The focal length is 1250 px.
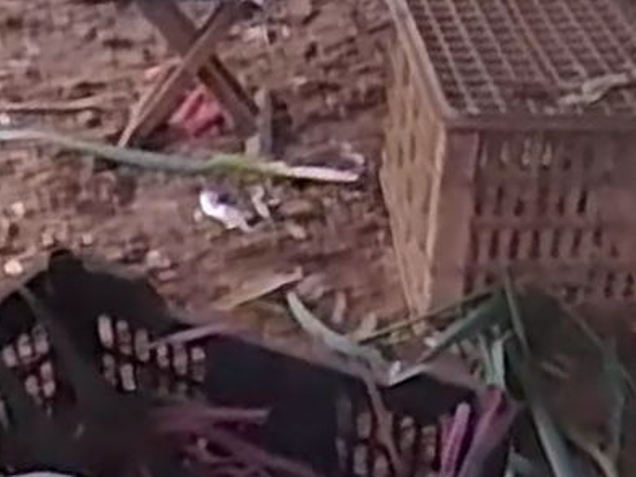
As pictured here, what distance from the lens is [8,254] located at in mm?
1716

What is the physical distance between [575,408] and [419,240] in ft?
0.940

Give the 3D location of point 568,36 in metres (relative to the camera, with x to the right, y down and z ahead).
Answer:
(0.344, -0.279, 1.700)

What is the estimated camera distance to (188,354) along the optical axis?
1.167 meters

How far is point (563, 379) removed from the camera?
4.870 feet

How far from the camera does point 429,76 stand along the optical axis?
5.118ft

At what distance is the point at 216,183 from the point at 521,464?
2.457 ft

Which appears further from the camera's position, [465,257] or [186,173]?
[186,173]

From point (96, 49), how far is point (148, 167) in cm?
54.2

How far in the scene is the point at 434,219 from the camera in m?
1.520

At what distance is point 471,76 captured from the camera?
156.9 cm

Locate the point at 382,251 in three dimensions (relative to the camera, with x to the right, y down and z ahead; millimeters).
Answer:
(91, 18, 1743)

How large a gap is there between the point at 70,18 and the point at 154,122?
534 millimetres

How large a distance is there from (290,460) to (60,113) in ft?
3.977

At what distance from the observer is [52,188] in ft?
6.183

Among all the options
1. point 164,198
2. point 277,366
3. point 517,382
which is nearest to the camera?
point 277,366

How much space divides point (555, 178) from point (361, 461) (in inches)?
21.86

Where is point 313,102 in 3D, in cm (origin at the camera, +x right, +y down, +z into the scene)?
(-0.7, -23.9, 221.8)

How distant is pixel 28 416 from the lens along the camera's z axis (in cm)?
112.7

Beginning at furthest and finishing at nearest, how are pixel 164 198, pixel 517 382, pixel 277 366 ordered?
pixel 164 198 > pixel 517 382 > pixel 277 366

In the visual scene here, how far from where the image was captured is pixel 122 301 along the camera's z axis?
44.33 inches

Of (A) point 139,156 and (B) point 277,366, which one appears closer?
(B) point 277,366
